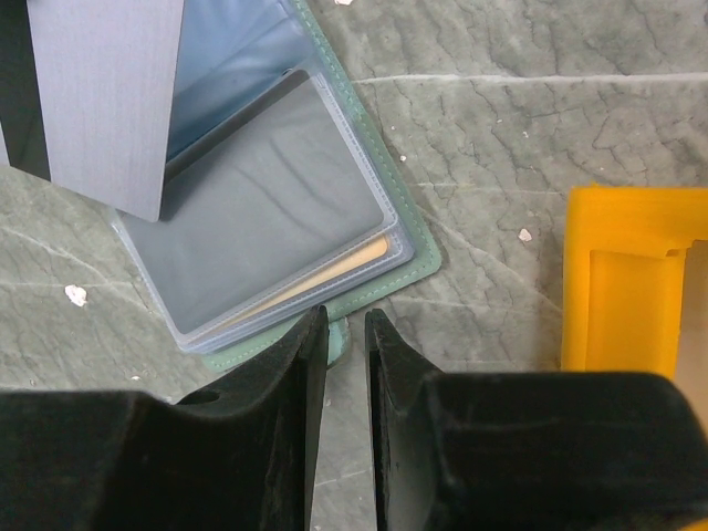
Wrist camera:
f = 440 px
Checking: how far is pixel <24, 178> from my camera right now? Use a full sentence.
Along the camera's viewing axis, pixel <24, 178> is 17.5 cm out.
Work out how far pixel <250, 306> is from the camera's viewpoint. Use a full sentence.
The camera is separated from pixel <250, 306> by 14.7 cm.
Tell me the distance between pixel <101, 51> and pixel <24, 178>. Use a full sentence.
Taking depth into account, pixel <101, 51> and pixel <24, 178> are 10.2 cm apart.
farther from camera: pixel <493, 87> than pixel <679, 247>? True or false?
True.
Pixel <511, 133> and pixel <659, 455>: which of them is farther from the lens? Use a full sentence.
Out of pixel <511, 133> and pixel <659, 455>, the one further from the camera is pixel <511, 133>.
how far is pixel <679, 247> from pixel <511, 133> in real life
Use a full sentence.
The direct distance between pixel <511, 133> and pixel <679, 247> works out to 6.2 cm.
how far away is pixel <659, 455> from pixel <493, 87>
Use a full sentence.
The vector from pixel <493, 87> to pixel <659, 455> has a length of 12.7 cm.
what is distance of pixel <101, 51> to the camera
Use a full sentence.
Relative to the camera, pixel <101, 51> sits at a depth of 10.6 cm.
